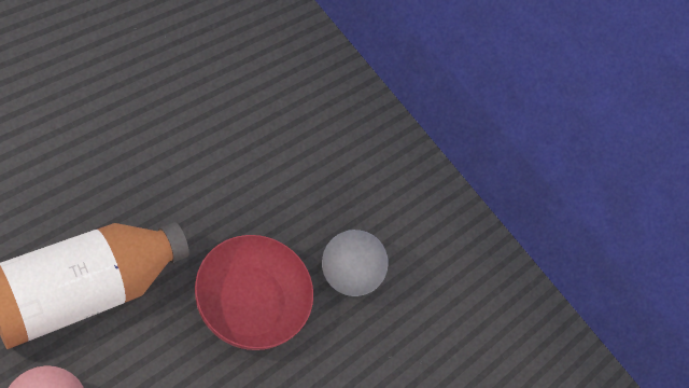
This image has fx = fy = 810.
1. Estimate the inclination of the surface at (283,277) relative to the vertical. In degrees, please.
53°.
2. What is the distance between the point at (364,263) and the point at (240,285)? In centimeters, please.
11 cm.
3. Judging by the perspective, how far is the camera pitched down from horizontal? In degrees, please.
58°.
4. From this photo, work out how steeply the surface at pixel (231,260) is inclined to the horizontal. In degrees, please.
40°.
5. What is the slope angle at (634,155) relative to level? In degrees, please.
90°.
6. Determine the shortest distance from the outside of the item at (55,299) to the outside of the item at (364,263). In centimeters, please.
11 cm.
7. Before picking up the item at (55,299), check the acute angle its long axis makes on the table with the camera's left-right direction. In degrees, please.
30°.
